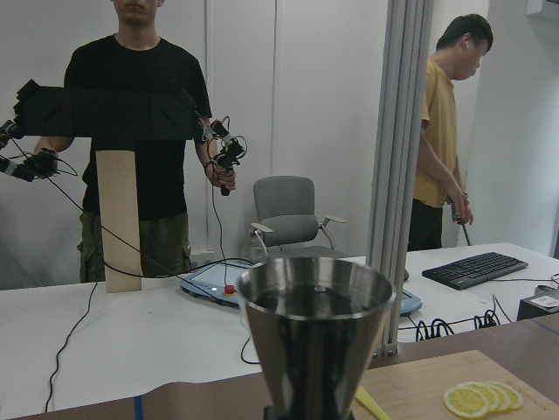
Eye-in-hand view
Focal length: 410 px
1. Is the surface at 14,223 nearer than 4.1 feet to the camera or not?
no
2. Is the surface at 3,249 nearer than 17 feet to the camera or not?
yes
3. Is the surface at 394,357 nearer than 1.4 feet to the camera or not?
no
